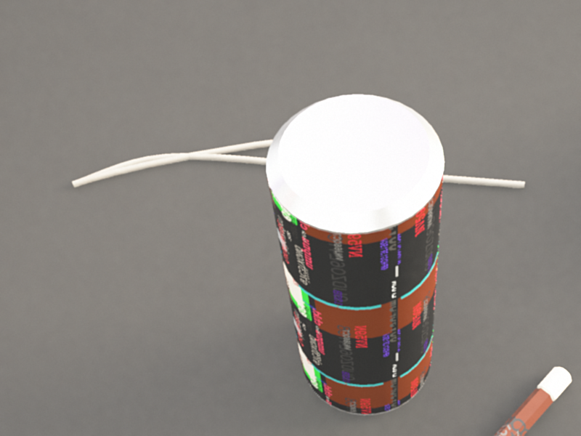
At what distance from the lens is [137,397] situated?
0.380 m

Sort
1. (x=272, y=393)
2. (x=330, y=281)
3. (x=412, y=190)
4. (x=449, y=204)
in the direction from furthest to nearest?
(x=449, y=204), (x=272, y=393), (x=330, y=281), (x=412, y=190)

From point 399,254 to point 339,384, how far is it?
0.088 meters

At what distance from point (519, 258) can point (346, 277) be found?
0.147 meters

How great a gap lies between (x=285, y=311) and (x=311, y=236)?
0.134 metres

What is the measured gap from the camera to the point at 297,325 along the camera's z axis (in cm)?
33.4

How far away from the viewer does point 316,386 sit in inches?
14.24

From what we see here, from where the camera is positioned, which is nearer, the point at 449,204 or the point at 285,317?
the point at 285,317

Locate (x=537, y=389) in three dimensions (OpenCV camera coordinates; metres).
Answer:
(0.096, 0.067, 0.360)

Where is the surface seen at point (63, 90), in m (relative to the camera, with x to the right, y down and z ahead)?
(-0.121, -0.068, 0.489)

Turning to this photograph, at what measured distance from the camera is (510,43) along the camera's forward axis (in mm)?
478

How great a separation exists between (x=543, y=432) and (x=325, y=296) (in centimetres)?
12.1

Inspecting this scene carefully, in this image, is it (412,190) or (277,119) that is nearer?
(412,190)

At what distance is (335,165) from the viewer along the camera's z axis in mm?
270

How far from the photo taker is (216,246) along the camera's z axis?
0.421 metres

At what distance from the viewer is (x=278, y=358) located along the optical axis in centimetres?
38.5

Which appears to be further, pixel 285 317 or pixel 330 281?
pixel 285 317

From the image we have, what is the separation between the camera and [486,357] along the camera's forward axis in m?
0.376

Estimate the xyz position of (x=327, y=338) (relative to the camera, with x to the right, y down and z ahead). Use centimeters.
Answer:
(1.3, 4.1, 31.7)

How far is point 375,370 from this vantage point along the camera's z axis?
33.1cm

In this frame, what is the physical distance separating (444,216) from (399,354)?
4.30 inches

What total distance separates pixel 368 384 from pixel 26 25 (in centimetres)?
30.8

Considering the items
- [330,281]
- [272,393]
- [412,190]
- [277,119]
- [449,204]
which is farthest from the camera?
[277,119]
